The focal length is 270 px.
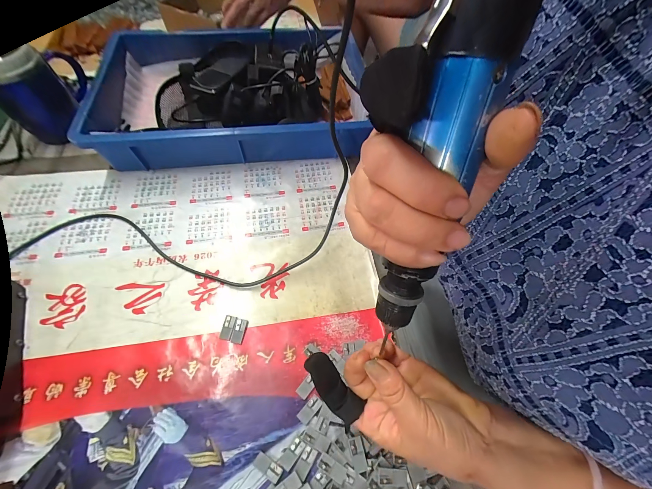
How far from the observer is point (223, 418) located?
0.288m

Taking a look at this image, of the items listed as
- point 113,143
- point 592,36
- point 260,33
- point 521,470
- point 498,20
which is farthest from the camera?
point 260,33

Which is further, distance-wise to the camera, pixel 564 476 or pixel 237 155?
pixel 237 155

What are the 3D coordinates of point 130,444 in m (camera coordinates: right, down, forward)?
(-0.195, 0.200, 0.273)

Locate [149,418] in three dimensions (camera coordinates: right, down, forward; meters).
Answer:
(-0.183, 0.181, 0.284)

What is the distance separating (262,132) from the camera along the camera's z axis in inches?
15.26

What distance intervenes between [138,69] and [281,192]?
0.428 m

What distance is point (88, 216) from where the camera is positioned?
394 millimetres

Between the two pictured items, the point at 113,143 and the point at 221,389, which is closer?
the point at 221,389

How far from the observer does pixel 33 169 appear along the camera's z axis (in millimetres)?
434

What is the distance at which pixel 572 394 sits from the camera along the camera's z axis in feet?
0.587

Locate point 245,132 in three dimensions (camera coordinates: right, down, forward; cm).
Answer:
(-11.3, -15.7, 38.5)

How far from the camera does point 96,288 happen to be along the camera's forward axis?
34.6 cm

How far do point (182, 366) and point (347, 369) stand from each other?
0.204m

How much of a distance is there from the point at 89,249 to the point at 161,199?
0.114 meters

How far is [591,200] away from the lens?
17.2 cm

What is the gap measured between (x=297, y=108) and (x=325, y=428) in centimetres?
46.7

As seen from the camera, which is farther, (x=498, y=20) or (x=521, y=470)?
(x=521, y=470)

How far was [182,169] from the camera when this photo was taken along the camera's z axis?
0.442 meters

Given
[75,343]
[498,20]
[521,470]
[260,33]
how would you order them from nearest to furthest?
[498,20] < [521,470] < [75,343] < [260,33]

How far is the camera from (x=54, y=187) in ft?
1.370

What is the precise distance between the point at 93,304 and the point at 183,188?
197 mm

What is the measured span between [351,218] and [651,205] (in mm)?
154
